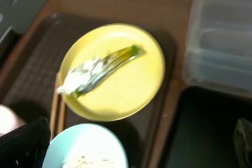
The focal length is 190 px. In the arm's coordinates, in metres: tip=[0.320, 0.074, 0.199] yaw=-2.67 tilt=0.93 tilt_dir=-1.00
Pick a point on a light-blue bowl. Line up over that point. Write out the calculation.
Light-blue bowl: pixel (86, 147)
Going straight down, the gripper lands at: (159, 156)
Offset right in the picture ≈ -0.109 m
Offset up in the picture ≈ 0.011 m
Picture right, in the arm's axes = (cos(yaw), sin(yaw)) = (cos(-2.67), sin(-2.67)) = (-0.891, -0.454)
Picture up, in the arm's axes = (-sin(yaw), cos(yaw)) = (0.454, -0.891)
Move = offset right × picture right + offset up × picture up = -0.109 × (-0.891, -0.454) + 0.011 × (0.454, -0.891) = (0.102, 0.040) m
Goal = tip + move = (0.320, 0.074) + (0.102, 0.040) = (0.422, 0.114) m
Distance to move = √(0.102² + 0.040²) = 0.110 m
Lined up before moving (within 0.02 m)? 0.110 ≥ 0.02, so no
